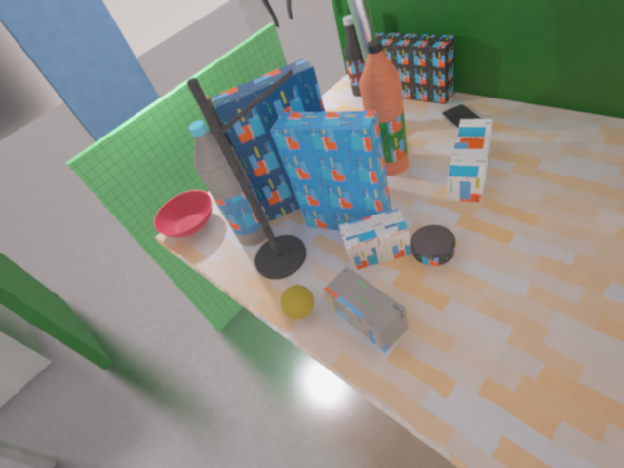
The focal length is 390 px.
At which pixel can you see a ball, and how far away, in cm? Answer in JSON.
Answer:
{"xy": [297, 301], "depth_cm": 72.4}

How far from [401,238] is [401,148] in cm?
26.9

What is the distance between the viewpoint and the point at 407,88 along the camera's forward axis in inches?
45.28

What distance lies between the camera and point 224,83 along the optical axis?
139.8cm

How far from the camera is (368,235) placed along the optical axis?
76.5cm

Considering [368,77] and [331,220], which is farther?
[331,220]

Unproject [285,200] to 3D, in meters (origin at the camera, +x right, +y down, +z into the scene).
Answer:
(-0.065, -0.081, 0.948)

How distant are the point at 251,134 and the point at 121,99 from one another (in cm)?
168.8

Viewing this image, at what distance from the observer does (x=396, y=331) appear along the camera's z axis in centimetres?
67.0

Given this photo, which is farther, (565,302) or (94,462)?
(94,462)

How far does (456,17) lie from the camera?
1.001m

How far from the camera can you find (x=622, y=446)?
1.693 ft

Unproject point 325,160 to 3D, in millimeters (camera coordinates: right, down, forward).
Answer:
(25, -139, 743)

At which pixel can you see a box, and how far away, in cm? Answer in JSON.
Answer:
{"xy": [470, 160], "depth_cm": 84.1}

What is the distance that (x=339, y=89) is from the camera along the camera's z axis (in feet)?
4.339

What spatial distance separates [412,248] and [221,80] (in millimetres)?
983

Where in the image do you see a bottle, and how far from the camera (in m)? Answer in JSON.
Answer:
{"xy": [225, 186], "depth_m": 0.801}

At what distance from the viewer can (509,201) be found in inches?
32.63

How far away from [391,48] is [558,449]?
0.987 meters

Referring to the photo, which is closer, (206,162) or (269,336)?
(206,162)
